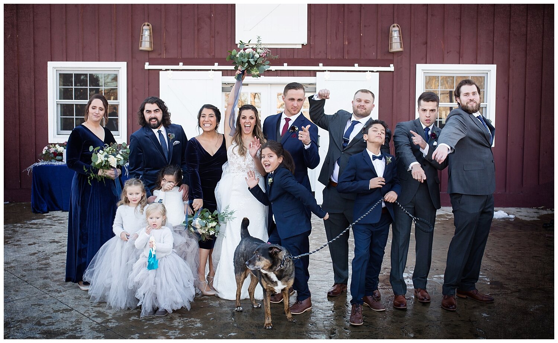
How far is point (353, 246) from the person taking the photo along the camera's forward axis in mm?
6207

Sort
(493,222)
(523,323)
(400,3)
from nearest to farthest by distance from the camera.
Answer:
(523,323)
(493,222)
(400,3)

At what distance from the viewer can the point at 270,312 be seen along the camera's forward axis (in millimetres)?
3504

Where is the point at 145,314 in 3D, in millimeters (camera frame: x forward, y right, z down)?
(3662, -1029, 1102)

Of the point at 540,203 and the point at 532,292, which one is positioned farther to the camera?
the point at 540,203

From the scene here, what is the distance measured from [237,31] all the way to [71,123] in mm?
4001

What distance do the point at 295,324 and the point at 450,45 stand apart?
26.5ft

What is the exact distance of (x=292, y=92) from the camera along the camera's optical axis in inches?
161

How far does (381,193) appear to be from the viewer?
3830 millimetres

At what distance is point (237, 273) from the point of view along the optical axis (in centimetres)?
385

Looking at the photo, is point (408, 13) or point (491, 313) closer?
point (491, 313)

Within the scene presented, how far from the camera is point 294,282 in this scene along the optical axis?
3.79 meters

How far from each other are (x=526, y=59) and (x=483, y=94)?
1.11 m

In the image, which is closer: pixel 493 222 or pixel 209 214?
pixel 209 214

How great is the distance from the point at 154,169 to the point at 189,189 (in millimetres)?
360

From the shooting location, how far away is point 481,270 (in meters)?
5.05

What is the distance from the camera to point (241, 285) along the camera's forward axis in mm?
3834

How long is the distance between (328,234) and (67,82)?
311 inches

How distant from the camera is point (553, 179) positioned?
32.5ft

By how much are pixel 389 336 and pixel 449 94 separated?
25.5 ft

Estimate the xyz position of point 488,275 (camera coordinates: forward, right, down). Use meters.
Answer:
(4.85, 2.14, 1.06)

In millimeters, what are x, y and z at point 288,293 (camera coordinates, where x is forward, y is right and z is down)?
(3607, 72, 924)

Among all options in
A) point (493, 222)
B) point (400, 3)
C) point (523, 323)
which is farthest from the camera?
point (400, 3)
